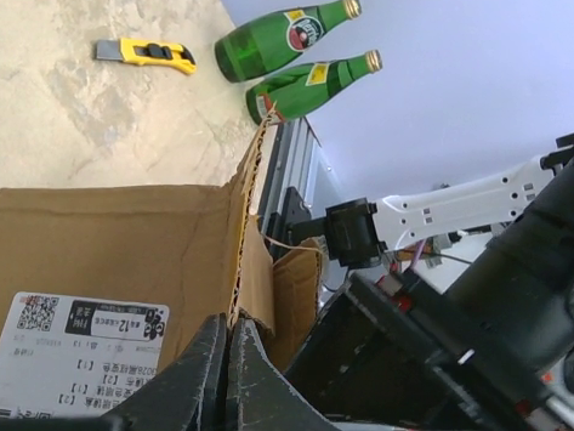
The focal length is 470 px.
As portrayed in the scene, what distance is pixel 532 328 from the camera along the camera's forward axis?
0.685ft

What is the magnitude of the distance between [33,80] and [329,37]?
1.707 feet

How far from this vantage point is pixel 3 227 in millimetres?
225

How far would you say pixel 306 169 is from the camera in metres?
0.829

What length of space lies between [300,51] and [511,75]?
1.220ft

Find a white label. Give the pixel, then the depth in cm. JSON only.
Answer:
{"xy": [73, 341], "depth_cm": 19.5}

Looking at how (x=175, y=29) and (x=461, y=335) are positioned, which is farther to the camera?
(x=175, y=29)

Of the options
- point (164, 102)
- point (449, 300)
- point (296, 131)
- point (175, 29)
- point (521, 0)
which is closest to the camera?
point (449, 300)

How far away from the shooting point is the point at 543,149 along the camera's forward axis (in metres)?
0.863

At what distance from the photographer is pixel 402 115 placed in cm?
85.2

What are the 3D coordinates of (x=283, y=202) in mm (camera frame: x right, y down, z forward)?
(-6, -19, 709)

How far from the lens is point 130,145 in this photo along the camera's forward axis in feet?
1.416

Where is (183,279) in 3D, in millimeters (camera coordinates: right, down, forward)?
(-44, 27, 196)

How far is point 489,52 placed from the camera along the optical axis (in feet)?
2.483

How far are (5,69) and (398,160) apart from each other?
72.0 cm

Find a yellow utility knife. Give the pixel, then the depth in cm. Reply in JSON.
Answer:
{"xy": [146, 54], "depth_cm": 47.7}

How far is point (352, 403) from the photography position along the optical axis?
211mm

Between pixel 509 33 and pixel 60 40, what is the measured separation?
0.632 meters
